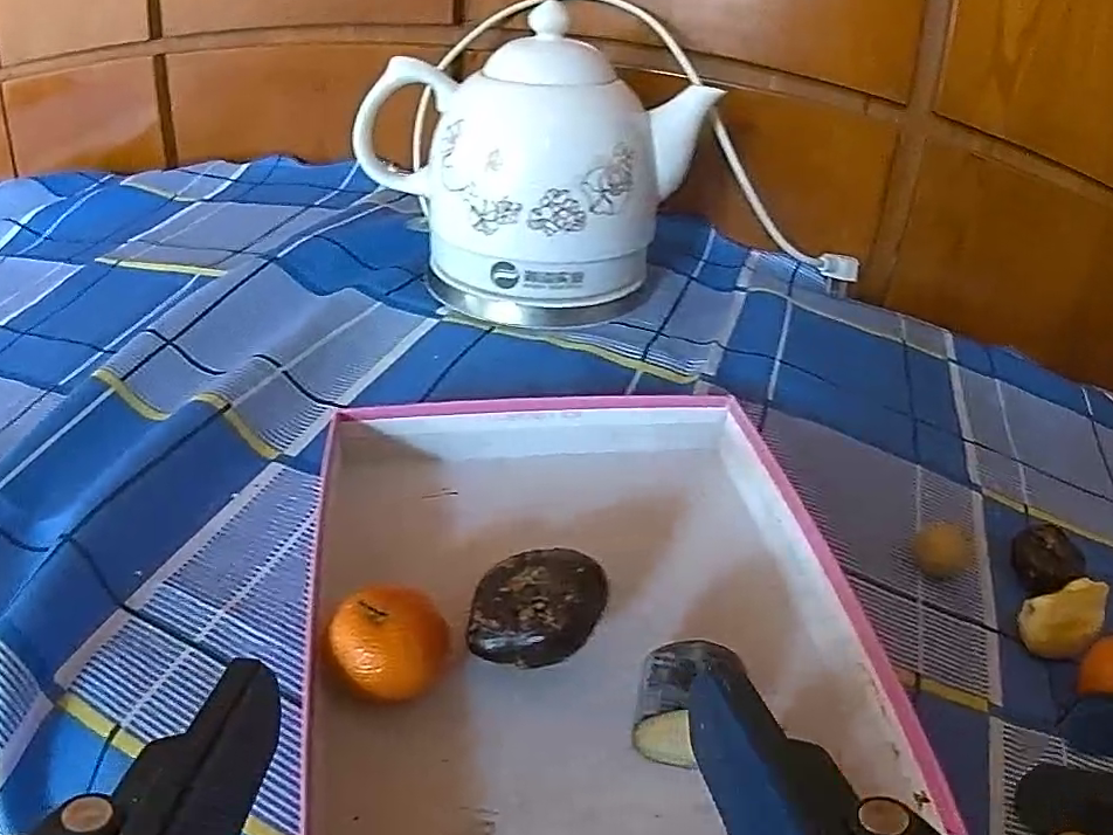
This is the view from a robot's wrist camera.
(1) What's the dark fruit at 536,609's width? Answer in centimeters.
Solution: Something like 4 centimeters.
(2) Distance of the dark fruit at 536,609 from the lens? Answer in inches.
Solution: Maybe 9 inches.
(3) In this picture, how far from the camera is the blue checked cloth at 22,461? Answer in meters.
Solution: 0.31 meters, roughly.
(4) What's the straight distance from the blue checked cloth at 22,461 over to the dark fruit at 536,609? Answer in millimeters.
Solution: They're about 268 millimeters apart.
